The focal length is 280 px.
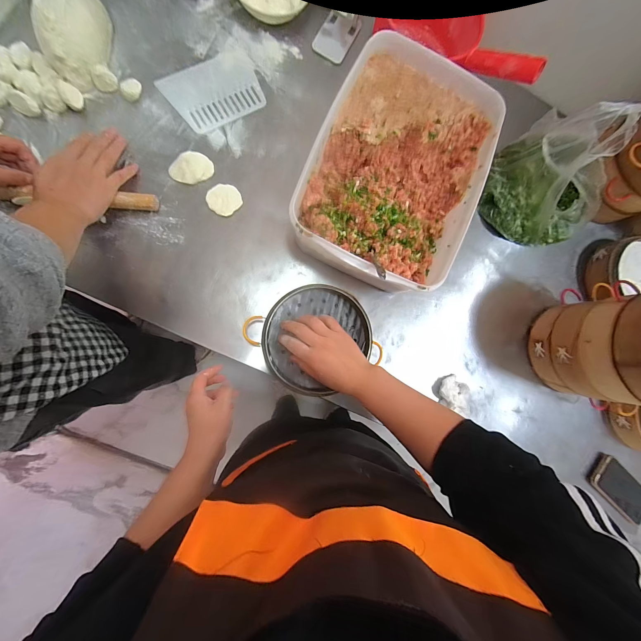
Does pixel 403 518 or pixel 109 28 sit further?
pixel 109 28

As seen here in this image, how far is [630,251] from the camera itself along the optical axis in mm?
541

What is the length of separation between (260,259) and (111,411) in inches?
38.86

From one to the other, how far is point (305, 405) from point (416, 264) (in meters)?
0.834

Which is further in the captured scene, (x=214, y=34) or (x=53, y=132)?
(x=214, y=34)

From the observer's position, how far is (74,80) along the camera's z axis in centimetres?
44.2

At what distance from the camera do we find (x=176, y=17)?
0.506m

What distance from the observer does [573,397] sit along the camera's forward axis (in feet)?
1.812

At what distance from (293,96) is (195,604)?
0.687 m

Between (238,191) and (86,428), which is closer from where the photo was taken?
(238,191)

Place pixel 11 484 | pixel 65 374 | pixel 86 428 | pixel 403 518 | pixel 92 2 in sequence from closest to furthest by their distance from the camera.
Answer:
pixel 403 518, pixel 65 374, pixel 92 2, pixel 11 484, pixel 86 428

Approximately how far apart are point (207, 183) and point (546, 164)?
0.576m

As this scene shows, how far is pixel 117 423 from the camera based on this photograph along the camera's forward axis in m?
1.057

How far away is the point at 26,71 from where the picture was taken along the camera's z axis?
445 millimetres

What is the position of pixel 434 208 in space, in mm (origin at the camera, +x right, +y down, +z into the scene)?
(206, -201, 503)

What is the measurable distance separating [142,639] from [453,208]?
0.596 meters

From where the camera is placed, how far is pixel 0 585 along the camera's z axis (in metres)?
0.548

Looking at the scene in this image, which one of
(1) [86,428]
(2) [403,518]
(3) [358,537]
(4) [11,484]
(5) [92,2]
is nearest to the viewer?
(3) [358,537]

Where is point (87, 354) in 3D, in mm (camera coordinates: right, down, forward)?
(-357, 52, 427)

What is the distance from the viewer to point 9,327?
0.803ft

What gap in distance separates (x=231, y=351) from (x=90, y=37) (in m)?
0.547

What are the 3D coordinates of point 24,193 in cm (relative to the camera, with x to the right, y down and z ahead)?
(-44.6, -19.2, 42.1)

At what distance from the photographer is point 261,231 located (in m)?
0.485
